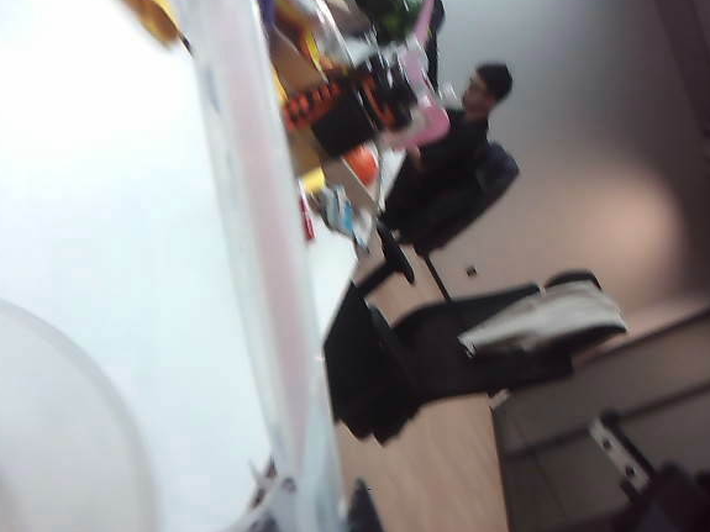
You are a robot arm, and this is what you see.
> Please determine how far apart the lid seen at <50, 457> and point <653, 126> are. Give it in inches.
183.6
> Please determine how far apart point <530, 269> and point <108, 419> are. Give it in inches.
179.3
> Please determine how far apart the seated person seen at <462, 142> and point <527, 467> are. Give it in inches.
89.8
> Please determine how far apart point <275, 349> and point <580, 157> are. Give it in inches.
180.6
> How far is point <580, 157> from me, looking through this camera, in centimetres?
424.5
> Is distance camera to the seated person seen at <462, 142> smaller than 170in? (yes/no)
yes
